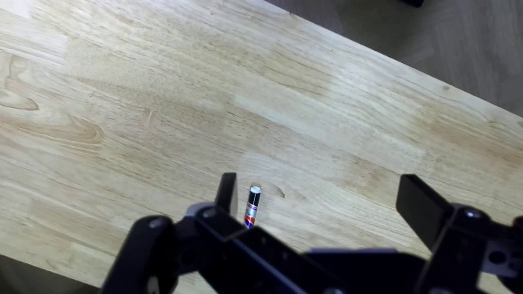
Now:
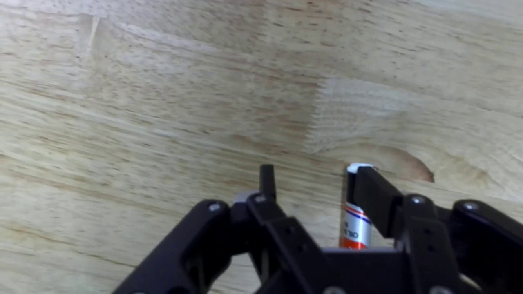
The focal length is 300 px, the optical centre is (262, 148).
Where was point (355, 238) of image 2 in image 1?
[250, 215]
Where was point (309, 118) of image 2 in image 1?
[237, 165]
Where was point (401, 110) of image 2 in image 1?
[275, 168]
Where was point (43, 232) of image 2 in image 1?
[119, 192]
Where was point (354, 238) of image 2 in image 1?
[249, 215]
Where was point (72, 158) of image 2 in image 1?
[135, 165]
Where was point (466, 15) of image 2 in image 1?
[307, 136]
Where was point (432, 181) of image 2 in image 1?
[283, 197]
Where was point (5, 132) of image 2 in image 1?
[107, 150]
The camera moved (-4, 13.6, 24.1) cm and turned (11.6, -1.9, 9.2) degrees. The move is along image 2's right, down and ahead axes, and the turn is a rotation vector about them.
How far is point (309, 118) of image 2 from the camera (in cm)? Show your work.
Same point in image 1: (237, 165)
Lens distortion: small
Corrected for the turn = (237, 165) rotated by (-11.6, 1.9, -9.2) degrees = (254, 230)
Shift in y = 230 - 118 = 112 px
Pixels from centre = 230 - 148 = 82 px
Depth = (focal length × move down - pixels from centre × move ahead) / shift = (300 × 13.6 - 82 × 24.1) / 112 = (4080 - 1976.2) / 112 = 2103.8 / 112 = 18.8 cm
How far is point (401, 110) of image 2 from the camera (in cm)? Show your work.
Same point in image 1: (275, 168)
Lens distortion: small
Corrected for the turn = (275, 168) rotated by (-11.6, 1.9, -9.2) degrees = (294, 227)
Shift in y = 227 - 110 = 117 px
Pixels from centre = 227 - 148 = 79 px
Depth = (focal length × move down - pixels from centre × move ahead) / shift = (300 × 13.6 - 79 × 24.1) / 117 = (4080 - 1903.9) / 117 = 2176.1 / 117 = 18.6 cm
